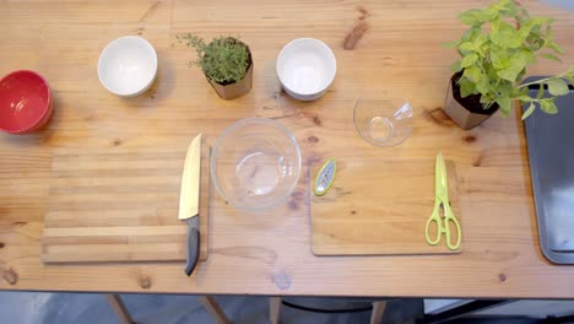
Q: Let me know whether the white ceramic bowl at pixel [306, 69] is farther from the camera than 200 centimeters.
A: no
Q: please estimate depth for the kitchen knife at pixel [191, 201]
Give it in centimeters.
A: 131.8 centimeters
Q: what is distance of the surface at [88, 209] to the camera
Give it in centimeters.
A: 134.5 centimeters
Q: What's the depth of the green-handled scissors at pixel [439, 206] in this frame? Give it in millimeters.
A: 1314 millimeters
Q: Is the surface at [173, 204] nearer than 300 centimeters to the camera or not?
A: yes
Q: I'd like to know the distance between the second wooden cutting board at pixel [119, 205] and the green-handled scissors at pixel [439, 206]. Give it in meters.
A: 0.726 meters
